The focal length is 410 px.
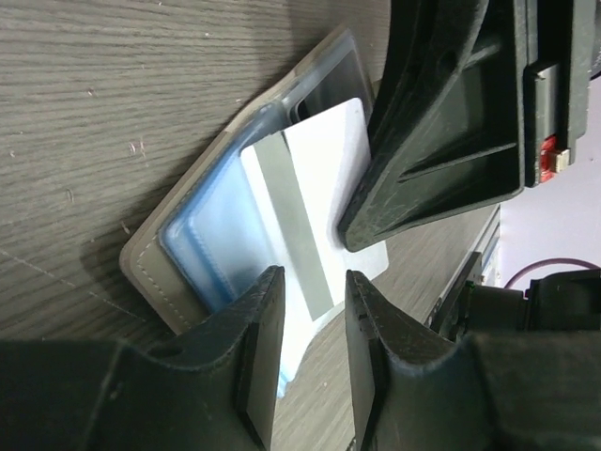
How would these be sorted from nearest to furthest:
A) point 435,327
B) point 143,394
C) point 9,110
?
point 143,394 < point 9,110 < point 435,327

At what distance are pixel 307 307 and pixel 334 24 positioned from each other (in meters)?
0.14

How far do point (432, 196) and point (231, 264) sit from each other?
0.09 metres

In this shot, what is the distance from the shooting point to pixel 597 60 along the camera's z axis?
155 mm

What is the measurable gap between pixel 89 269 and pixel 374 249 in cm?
11.5

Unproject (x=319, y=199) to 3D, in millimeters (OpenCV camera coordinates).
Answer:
(8, -10, 157)

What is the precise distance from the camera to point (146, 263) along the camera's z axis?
0.11 meters

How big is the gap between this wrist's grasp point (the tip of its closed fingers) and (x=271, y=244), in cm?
1.9

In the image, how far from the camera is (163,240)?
0.12m

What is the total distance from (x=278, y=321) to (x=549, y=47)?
13.7cm

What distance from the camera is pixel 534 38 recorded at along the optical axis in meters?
0.14

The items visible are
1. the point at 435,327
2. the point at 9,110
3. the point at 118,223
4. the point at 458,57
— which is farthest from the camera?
the point at 435,327

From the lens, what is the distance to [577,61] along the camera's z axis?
0.450 ft

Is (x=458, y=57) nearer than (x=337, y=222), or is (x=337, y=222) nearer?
(x=458, y=57)

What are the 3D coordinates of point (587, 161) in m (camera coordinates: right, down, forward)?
(0.434, -0.097, 0.588)

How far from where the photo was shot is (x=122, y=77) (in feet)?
0.36

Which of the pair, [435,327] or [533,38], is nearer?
[533,38]

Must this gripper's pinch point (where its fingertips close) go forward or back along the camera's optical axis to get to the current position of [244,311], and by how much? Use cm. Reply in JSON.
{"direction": "back", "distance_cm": 5.0}

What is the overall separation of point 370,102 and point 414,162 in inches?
3.01

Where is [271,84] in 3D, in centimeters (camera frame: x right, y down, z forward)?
(-1.1, -5.6, 16.1)

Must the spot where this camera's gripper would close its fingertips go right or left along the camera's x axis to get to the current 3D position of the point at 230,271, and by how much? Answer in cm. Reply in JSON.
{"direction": "left", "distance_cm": 2.8}

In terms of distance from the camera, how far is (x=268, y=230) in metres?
0.15

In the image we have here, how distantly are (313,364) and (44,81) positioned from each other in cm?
16.1

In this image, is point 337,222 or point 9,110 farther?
point 337,222

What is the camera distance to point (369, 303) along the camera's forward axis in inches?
4.08

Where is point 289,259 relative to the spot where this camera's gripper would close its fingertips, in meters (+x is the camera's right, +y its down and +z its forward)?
(-0.009, -0.005, 0.011)

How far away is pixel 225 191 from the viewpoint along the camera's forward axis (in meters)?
0.13
